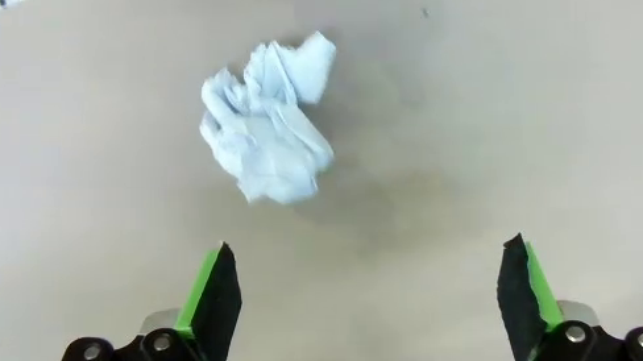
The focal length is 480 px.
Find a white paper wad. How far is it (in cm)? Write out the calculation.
Location: (265, 125)
Edges: (266, 198), (268, 43)
Size in pixels = sqrt((268 - 266)^2 + (198 - 43)^2) = 155 px
True size: about 5.7 cm
Distance from the camera = focal length * true size / size in pixels = 480 * 5.7 / 155 = 17.7 cm
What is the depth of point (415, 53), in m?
0.193
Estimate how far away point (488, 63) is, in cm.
19.5
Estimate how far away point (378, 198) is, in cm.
20.2
